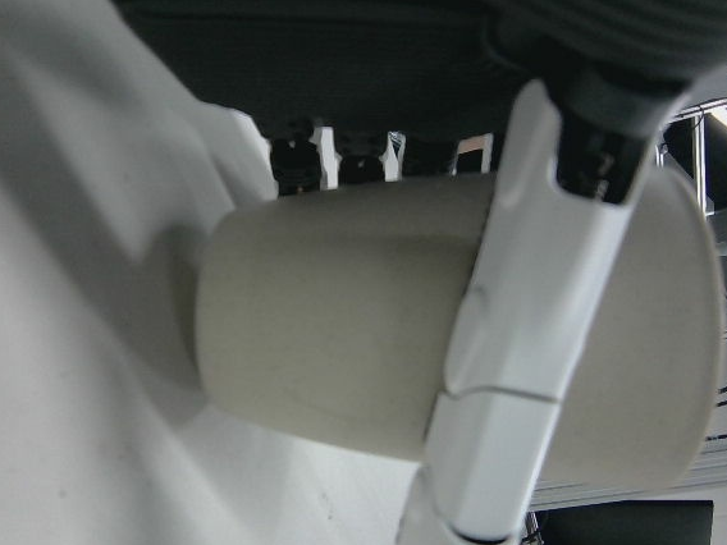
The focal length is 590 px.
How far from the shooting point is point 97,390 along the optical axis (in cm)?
11.8

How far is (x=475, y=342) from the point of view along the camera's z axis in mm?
86

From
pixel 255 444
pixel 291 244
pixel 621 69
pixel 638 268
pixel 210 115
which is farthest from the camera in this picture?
pixel 210 115

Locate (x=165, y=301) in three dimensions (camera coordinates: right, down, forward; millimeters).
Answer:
(-50, 7, 148)

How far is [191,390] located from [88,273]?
0.042 meters

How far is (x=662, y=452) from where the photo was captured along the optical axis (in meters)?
0.105

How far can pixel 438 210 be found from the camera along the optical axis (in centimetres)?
11.6

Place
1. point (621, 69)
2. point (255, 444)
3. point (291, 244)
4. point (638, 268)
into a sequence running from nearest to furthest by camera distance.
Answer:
point (621, 69)
point (638, 268)
point (291, 244)
point (255, 444)

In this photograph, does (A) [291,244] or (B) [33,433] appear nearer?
(B) [33,433]

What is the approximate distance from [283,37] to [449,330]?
0.056 metres

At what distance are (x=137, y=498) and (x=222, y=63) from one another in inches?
3.53

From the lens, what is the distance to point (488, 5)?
2.77 inches

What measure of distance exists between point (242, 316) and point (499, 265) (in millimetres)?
61

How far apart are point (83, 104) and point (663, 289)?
12.6 cm

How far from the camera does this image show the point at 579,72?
0.071m

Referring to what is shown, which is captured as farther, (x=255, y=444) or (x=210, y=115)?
(x=210, y=115)

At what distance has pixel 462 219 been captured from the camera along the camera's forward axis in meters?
0.113

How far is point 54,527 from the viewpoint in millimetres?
101

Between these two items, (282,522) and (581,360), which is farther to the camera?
(282,522)

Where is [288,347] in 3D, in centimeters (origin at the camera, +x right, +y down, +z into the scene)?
(-1.5, 1.5, 11.8)

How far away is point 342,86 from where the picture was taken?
0.089 metres

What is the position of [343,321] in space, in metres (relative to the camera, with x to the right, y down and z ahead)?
(-0.004, 0.009, 0.113)

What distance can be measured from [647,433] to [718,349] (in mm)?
19
